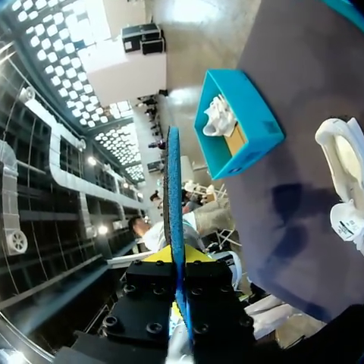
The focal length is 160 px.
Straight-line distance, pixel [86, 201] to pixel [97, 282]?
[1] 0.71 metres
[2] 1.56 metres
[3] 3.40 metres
[3] 3.40 metres
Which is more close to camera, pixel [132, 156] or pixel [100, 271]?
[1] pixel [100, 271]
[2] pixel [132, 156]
[1] pixel [100, 271]
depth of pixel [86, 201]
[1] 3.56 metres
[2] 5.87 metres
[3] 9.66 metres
[2] 5.87 metres
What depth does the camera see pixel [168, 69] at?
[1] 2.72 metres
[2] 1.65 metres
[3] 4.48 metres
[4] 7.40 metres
[3] 4.48 metres
